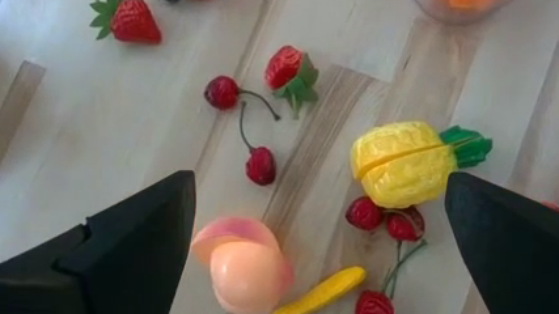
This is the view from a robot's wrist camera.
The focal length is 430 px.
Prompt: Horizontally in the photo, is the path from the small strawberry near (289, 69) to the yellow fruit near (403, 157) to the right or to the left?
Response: right

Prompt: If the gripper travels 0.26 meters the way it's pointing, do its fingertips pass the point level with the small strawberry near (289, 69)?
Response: Yes

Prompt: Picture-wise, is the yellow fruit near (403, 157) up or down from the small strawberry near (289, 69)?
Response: down

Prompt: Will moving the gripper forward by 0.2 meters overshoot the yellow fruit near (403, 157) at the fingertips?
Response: Yes

